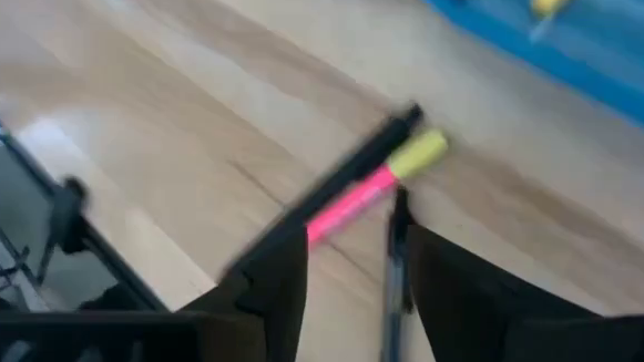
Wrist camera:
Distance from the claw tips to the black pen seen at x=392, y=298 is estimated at 2.6 inches.
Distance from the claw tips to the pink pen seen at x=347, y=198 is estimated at 2.2 inches.
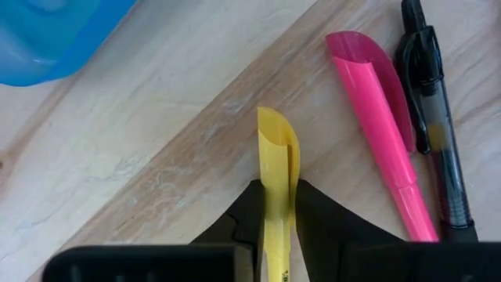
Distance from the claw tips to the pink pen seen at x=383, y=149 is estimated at 1.8 inches.
